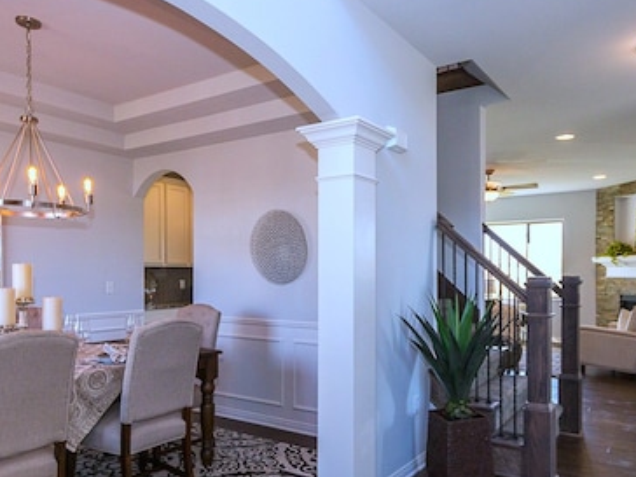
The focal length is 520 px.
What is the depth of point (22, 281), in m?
3.11
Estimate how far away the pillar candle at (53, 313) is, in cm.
300.0
